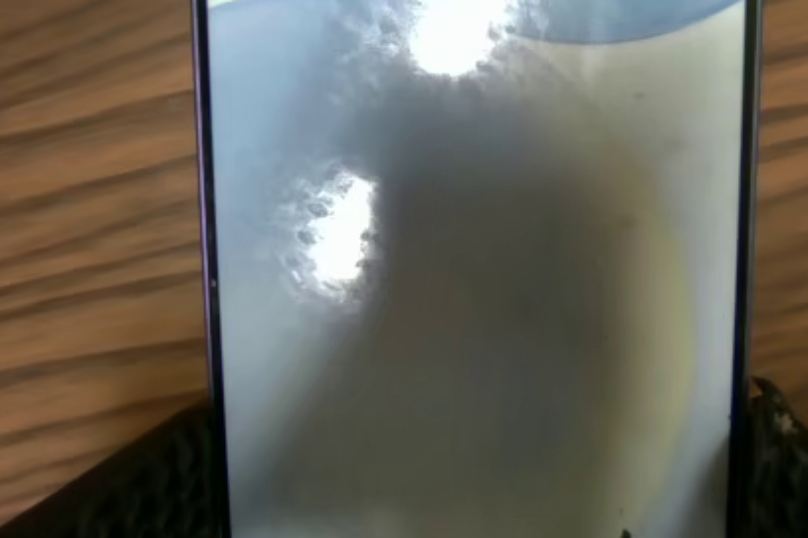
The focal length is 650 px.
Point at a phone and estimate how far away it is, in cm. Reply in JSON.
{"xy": [478, 26], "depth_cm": 9.0}
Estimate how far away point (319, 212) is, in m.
0.09
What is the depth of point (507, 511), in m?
0.10
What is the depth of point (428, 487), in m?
0.10
